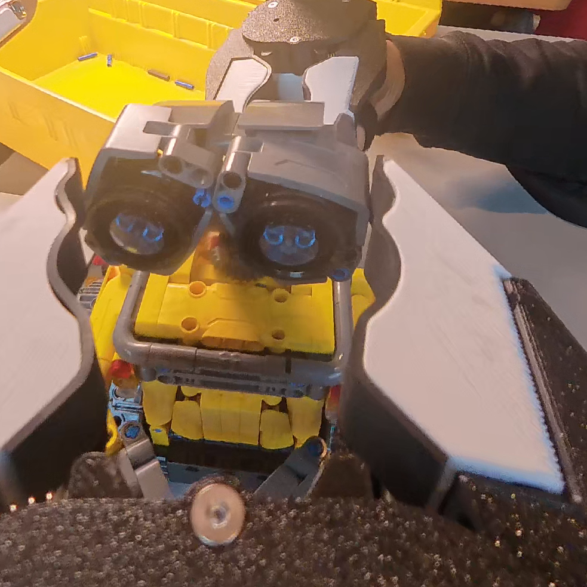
the point at 31,40 camera depth	445 millimeters
d(the point at 31,40, the point at 567,434)	565 millimeters
range to the point at 14,230	94 millimeters
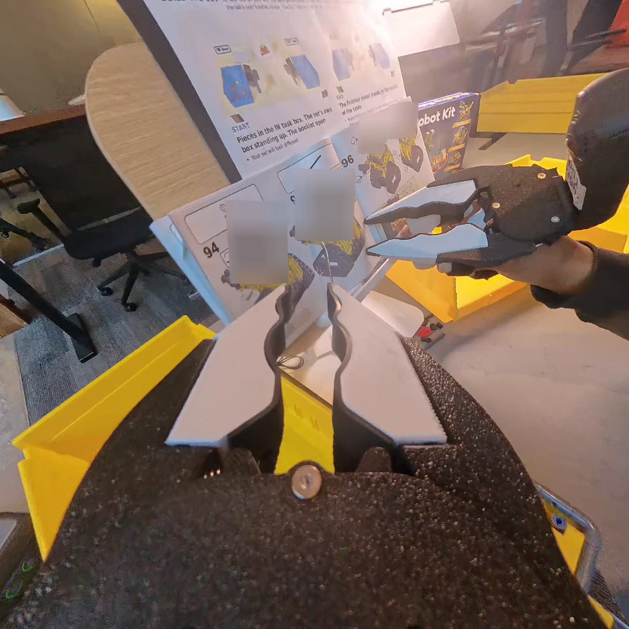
the point at 303,120 camera depth	234 millimeters
d(the counter at 510,391, the open instruction booklet at 204,231)	389 millimeters
range to the point at 469,285	475 millimeters
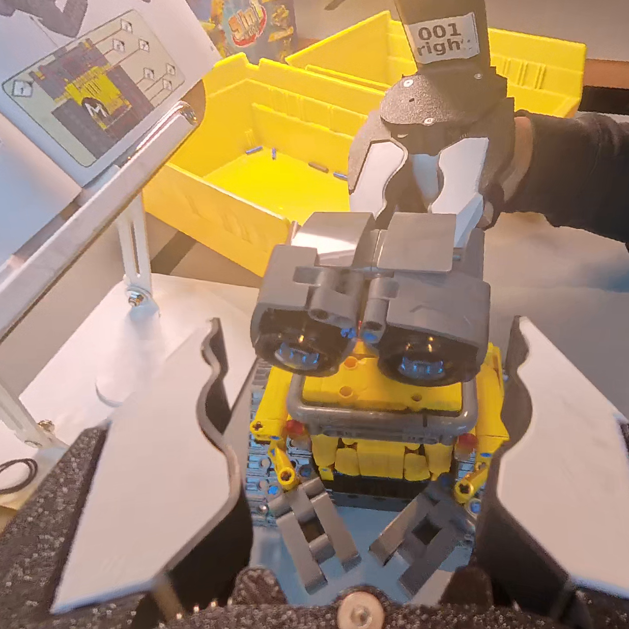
the point at 7,116 camera depth	208 millimeters
d(the point at 340,333, the point at 245,153)	496 millimeters
range to the point at 624,50	556 millimeters
